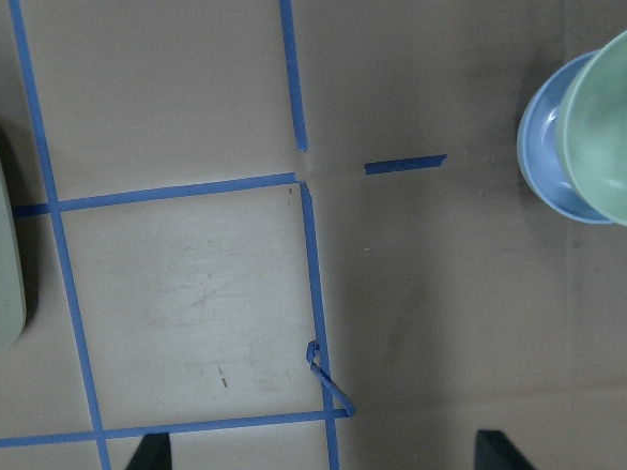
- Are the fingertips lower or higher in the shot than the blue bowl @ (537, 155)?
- Lower.
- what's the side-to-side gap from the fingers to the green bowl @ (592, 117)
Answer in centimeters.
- 23.7cm right.
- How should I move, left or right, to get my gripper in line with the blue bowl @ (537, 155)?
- Right.
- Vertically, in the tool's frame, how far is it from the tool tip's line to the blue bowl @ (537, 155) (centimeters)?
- 11.6cm up.
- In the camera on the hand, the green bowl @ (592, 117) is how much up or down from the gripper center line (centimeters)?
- 14.7cm up.
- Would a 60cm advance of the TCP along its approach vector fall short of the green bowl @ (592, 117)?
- No.
